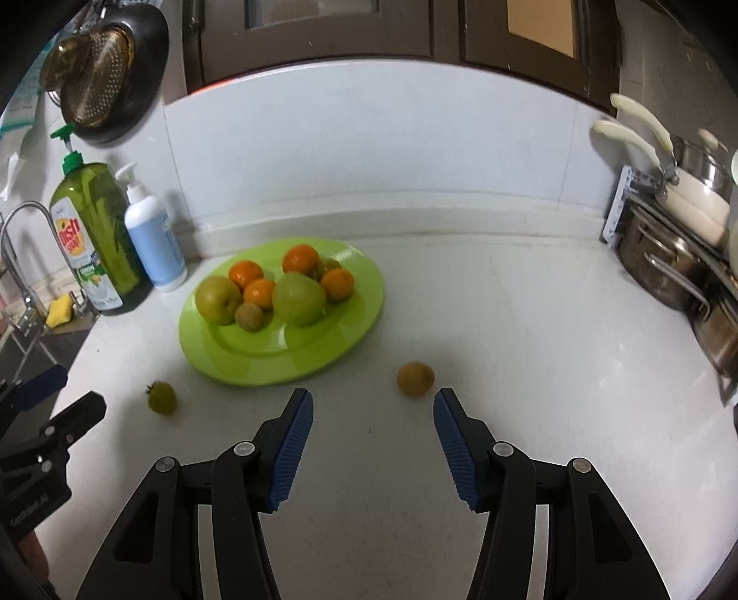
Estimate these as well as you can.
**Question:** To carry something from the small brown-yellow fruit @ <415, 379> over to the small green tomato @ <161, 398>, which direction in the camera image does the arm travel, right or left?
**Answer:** left

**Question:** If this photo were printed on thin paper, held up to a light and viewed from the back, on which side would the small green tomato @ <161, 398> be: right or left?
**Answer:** right

